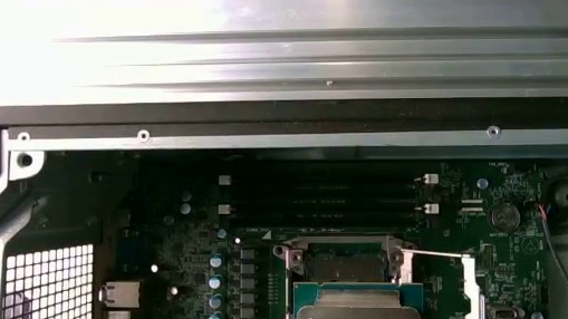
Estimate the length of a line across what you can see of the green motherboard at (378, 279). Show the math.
True span ≈ 30.4 cm
Edge pixels: (117, 275), (545, 283)
Span in the image = √((545 − 117)² + (283 − 275)²) = 428 px
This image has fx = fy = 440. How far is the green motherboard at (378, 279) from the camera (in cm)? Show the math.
Distance = focal length × true span / span in the image = 440 × 30.4 / 428 = 31.3 cm
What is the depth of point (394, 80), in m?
0.345
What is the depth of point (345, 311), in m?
0.149
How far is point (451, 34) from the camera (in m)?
0.347
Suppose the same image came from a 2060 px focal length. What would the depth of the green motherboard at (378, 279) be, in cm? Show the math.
Distance = focal length × true span / span in the image = 2060 × 30.4 / 428 = 146.3 cm
